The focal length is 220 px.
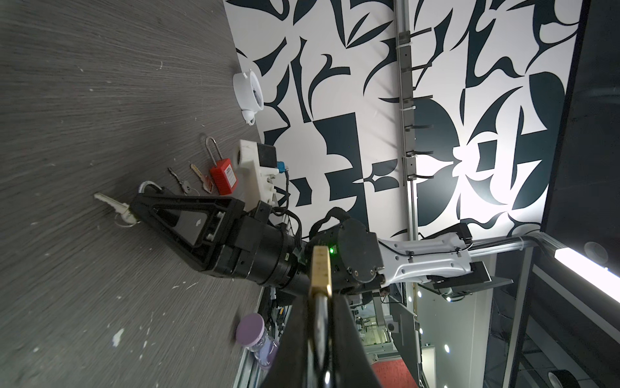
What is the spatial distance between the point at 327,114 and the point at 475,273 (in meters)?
0.52

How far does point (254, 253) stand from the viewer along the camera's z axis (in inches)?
7.27

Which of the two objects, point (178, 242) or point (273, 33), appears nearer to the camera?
point (178, 242)

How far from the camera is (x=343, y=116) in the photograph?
67.2 cm

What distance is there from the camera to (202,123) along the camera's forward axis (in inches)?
13.32

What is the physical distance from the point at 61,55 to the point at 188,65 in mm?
182

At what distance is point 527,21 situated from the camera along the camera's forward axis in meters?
0.59

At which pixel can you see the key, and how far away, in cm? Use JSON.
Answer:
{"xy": [110, 201], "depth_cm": 17.9}

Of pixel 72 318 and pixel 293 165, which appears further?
pixel 293 165

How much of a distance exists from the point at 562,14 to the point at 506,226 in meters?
0.61

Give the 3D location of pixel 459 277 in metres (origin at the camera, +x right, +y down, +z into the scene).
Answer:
(0.217, 0.132, 0.334)

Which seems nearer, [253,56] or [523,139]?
[253,56]

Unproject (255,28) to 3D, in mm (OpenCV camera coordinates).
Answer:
(-170, -402, 593)

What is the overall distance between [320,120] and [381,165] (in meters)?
0.25

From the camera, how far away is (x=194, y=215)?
21.0cm

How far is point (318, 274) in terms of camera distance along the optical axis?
90mm

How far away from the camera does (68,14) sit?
6.80 inches

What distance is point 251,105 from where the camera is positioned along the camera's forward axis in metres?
0.52
